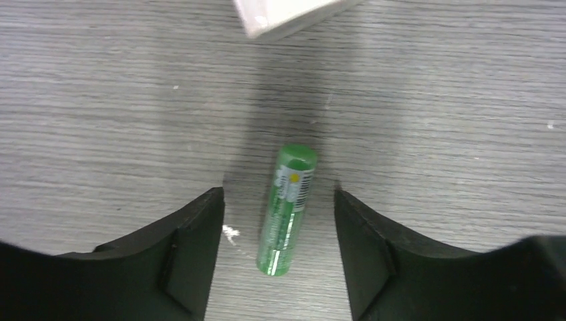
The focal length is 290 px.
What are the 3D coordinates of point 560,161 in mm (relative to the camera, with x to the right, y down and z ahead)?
(133, 0, 136)

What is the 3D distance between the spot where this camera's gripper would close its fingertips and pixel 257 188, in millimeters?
12

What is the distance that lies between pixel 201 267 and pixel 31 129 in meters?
0.128

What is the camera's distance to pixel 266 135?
14.3 cm

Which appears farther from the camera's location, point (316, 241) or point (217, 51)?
point (316, 241)

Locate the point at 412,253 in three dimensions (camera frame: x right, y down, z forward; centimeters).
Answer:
(3.0, 2.1, 6.7)

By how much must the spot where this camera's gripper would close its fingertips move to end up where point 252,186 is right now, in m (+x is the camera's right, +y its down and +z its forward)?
(-0.014, -0.005, 0.004)

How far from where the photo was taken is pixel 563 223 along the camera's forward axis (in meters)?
0.147

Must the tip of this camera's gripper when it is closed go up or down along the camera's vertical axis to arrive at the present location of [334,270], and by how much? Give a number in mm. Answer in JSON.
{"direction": "down", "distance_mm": 45}

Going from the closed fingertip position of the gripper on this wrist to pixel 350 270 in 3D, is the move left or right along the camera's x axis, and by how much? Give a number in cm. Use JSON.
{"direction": "right", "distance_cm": 2.8}

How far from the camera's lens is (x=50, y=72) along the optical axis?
14.0 cm

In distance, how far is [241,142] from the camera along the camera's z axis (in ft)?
0.476

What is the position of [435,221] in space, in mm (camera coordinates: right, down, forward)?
(81, 31, 153)

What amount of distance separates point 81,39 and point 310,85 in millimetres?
109

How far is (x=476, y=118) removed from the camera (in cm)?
13.2

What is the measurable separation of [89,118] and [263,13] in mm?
117

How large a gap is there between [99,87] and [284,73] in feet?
0.300

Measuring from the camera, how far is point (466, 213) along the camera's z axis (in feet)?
0.490

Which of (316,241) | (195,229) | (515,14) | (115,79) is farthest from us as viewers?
(316,241)

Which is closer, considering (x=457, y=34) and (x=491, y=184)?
(x=457, y=34)

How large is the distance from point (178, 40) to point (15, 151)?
11.4 cm

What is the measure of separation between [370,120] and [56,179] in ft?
0.571

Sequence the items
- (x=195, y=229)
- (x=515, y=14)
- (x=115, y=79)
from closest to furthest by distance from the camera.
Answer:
(x=195, y=229) → (x=515, y=14) → (x=115, y=79)

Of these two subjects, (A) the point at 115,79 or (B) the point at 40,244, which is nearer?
(A) the point at 115,79

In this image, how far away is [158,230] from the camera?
92 millimetres

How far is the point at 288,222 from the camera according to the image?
0.139m

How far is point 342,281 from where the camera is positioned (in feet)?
0.561
